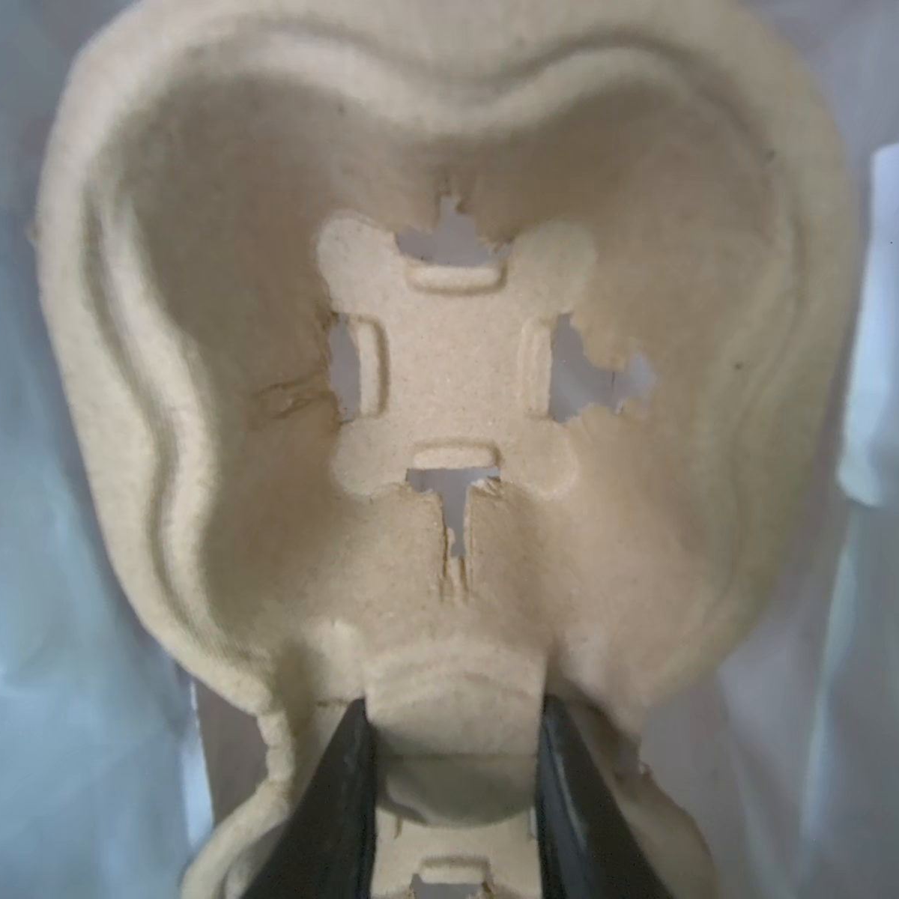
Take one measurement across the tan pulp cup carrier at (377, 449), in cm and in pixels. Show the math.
Actual size ≈ 10.6 cm
Endpoints: (82, 449), (814, 449)
Size in the image = 814 − 82 = 732 px
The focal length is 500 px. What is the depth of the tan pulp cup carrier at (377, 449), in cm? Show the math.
Depth = focal length × actual size / size in the image = 500 × 10.6 / 732 = 7.2 cm
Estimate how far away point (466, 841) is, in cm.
9.0
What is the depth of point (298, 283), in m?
0.091
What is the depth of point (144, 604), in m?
0.080
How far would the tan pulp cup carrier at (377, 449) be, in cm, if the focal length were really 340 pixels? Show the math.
Depth = focal length × actual size / size in the image = 340 × 10.6 / 732 = 4.9 cm
